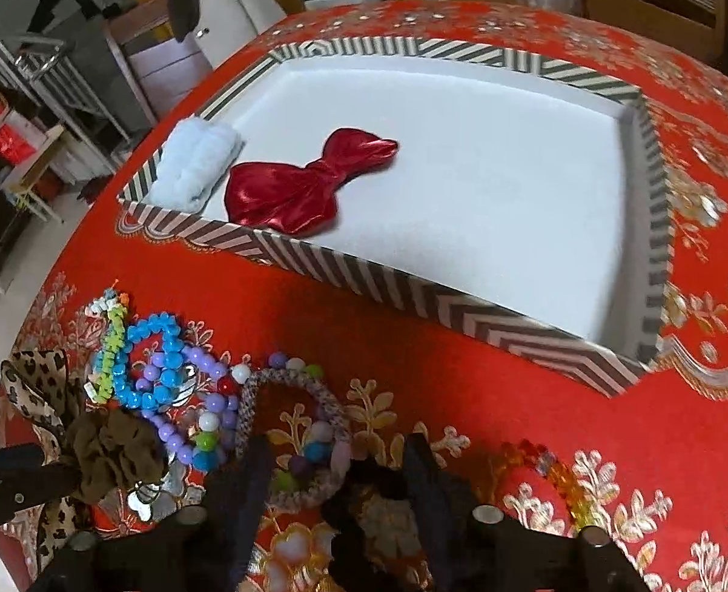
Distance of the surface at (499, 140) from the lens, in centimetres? 21.9 cm.
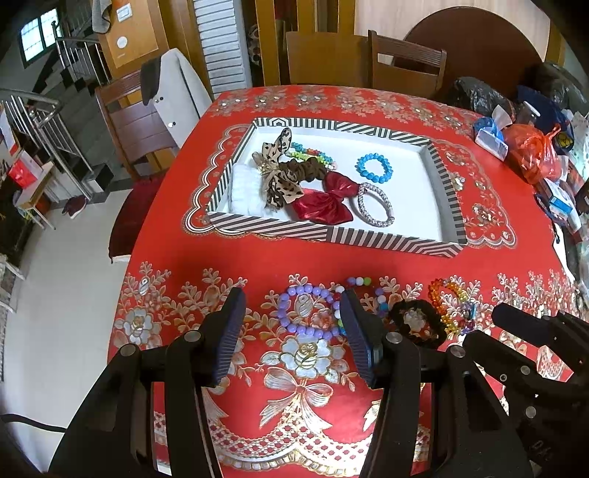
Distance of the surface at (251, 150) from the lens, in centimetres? 36.7 cm.
